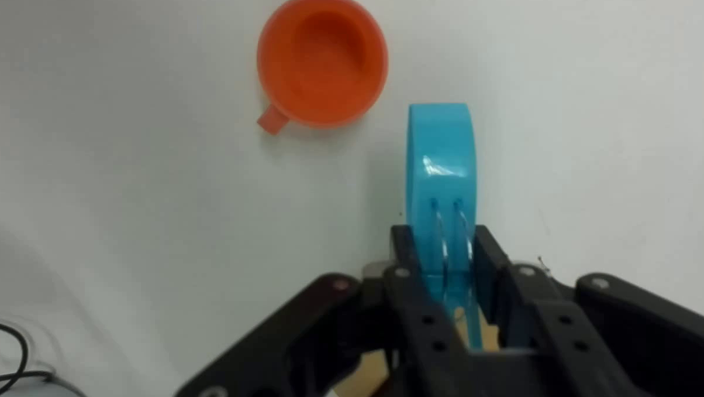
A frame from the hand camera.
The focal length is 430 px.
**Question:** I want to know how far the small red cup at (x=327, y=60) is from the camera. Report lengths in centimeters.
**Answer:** Around 21.9cm.

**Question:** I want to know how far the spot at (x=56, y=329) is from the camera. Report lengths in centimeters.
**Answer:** Around 31.6cm.

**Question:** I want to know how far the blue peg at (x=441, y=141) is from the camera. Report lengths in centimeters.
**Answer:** Around 16.5cm.

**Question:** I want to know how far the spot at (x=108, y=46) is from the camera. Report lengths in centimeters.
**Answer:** Around 22.4cm.

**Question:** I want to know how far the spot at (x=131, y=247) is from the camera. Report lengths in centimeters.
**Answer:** Around 28.2cm.

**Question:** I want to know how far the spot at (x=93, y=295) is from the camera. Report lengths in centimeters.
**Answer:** Around 30.1cm.

